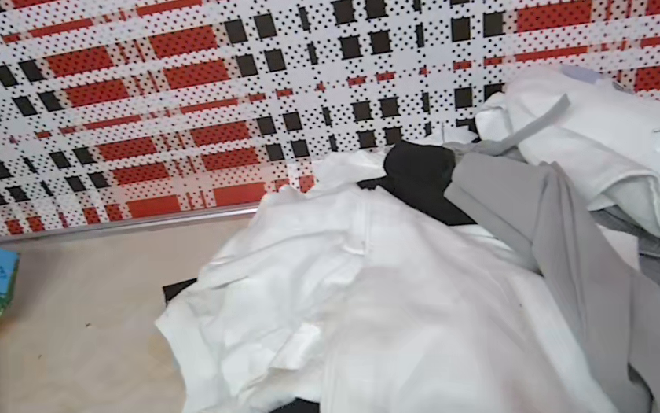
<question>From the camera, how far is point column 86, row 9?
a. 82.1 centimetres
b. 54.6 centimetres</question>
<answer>b.</answer>
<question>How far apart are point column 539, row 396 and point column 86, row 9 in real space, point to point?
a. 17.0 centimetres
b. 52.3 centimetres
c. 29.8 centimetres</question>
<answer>b.</answer>
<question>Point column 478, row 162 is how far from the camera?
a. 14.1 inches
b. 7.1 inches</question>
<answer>a.</answer>
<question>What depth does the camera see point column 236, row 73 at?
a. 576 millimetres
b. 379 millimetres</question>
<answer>a.</answer>
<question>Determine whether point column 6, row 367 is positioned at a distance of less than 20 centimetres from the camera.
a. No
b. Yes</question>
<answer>a.</answer>
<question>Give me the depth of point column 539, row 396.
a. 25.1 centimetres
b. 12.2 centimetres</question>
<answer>a.</answer>
